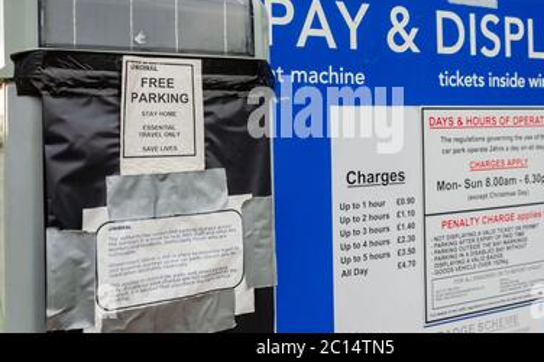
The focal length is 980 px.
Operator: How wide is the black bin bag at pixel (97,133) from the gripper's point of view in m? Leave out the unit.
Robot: 0.42
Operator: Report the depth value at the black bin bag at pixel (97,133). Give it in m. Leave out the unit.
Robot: 1.56
